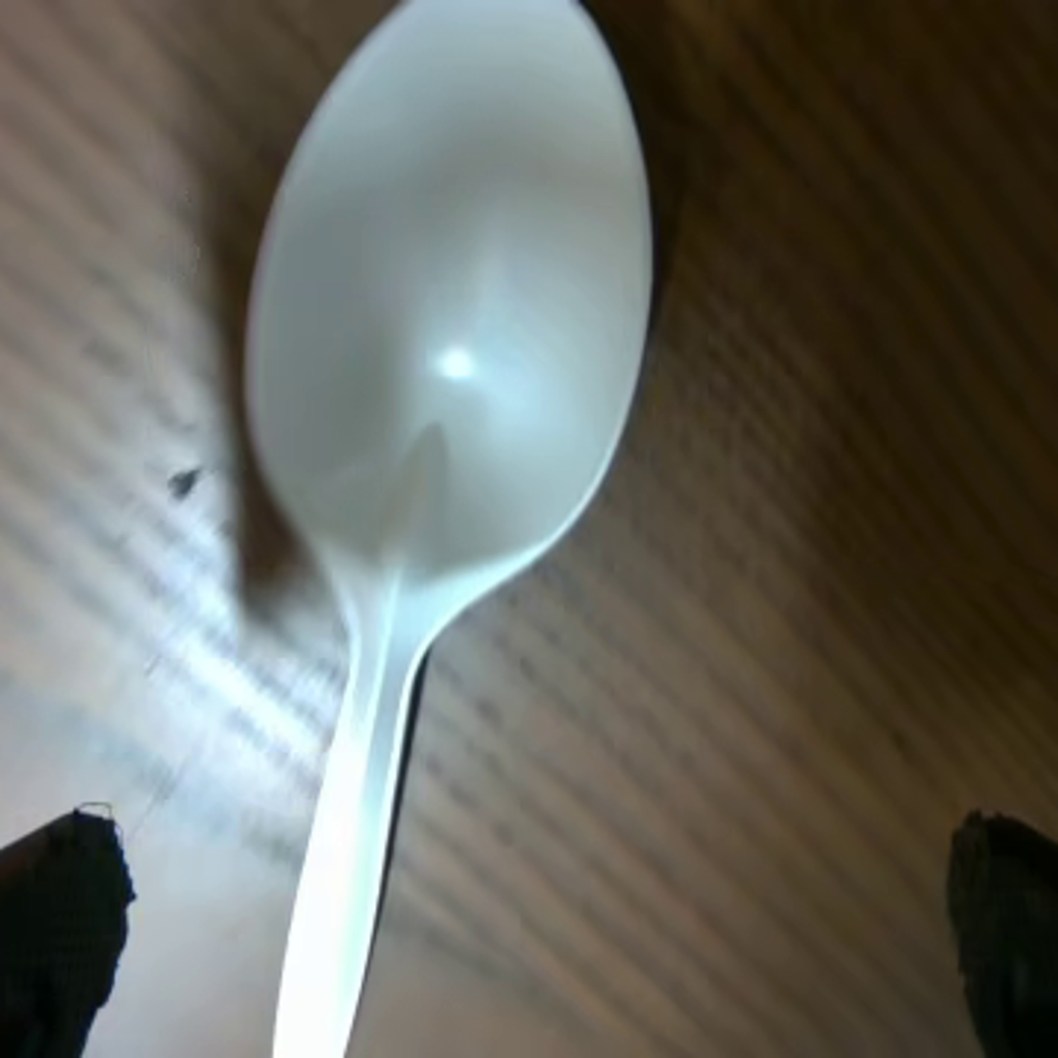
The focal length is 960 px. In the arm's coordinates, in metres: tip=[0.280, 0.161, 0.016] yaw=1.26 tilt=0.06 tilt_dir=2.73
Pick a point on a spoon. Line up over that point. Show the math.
Spoon: pixel (451, 289)
Where the gripper would land: (520, 703)
Gap right in the picture ≈ -0.008 m
Gap up in the picture ≈ 0.053 m
Picture right, in the arm's axes = (cos(yaw), sin(yaw)) = (cos(1.26), sin(1.26)) = (0.306, 0.952)
Picture up, in the arm's axes = (-sin(yaw), cos(yaw)) = (-0.952, 0.306)
Move = gap right × picture right + gap up × picture up = -0.008 × (0.306, 0.952) + 0.053 × (-0.952, 0.306) = (-0.053, 0.009) m
Target = tip + move = (0.280, 0.161) + (-0.053, 0.009) = (0.227, 0.170) m
Distance to move = √((-0.053)² + 0.009²) = 0.054 m
Lined up already (within 0.02 m)? 0.054 ≥ 0.02, so no
